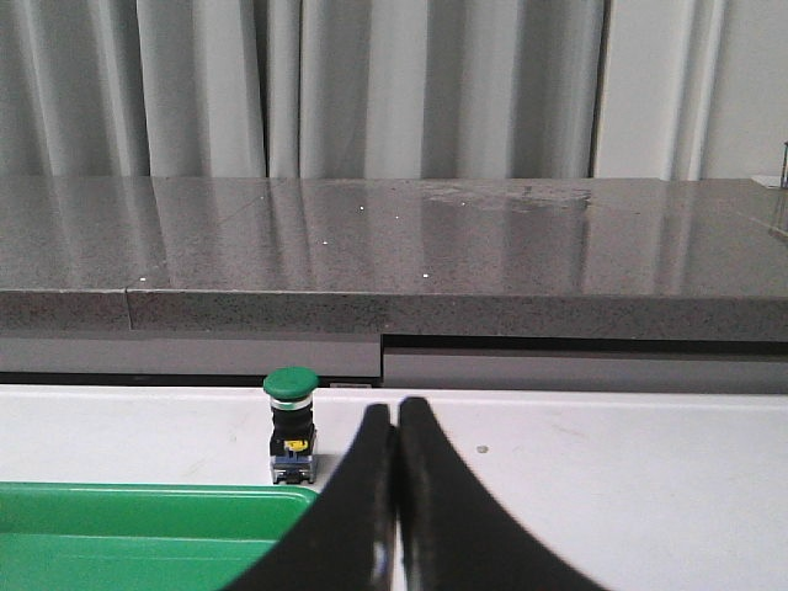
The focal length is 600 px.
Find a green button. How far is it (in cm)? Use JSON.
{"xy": [288, 382], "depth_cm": 42.9}
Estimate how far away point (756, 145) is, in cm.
106.3
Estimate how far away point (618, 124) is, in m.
1.071
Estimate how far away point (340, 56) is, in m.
1.078
